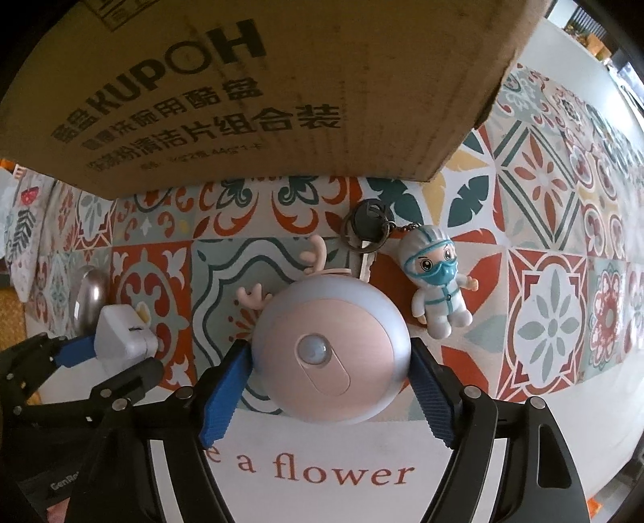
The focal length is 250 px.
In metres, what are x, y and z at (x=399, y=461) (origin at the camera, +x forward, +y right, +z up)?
(0.117, 0.045, -0.113)

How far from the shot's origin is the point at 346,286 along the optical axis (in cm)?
9.8

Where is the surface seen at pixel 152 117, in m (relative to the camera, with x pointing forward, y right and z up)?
(0.056, -0.059, 0.055)

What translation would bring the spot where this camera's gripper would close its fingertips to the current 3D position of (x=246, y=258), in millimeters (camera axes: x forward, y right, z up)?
(0, -44, 46)

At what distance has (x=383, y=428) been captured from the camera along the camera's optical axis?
0.119 m

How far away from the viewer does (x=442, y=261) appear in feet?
0.309

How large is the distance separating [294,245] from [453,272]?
0.078m

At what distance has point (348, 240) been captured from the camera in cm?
12.3

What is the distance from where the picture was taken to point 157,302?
0.136m

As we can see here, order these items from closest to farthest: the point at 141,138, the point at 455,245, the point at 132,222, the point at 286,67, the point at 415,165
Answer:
the point at 286,67 < the point at 141,138 < the point at 415,165 < the point at 455,245 < the point at 132,222

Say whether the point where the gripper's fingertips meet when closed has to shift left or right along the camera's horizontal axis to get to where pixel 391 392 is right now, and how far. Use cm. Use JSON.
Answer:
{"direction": "right", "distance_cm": 2.7}

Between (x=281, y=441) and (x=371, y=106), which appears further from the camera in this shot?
(x=281, y=441)

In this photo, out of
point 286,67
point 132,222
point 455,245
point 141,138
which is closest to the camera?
point 286,67

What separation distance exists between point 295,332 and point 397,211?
0.079 metres

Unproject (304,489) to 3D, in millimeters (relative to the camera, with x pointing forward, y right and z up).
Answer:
(123, -14, -144)

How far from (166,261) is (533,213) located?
0.776ft

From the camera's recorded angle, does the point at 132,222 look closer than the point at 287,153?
No

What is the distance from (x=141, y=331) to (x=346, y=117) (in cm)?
16.7

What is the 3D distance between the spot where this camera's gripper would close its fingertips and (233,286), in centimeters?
6.0

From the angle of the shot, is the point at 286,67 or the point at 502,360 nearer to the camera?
the point at 286,67

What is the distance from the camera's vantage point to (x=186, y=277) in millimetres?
133

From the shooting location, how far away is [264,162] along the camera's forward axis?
0.347 ft

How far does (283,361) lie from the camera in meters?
0.094

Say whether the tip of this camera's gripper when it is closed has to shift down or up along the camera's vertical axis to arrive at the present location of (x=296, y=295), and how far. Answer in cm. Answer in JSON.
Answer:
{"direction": "up", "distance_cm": 2.9}

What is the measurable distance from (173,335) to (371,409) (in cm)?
12.5

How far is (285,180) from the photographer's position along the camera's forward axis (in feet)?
0.421
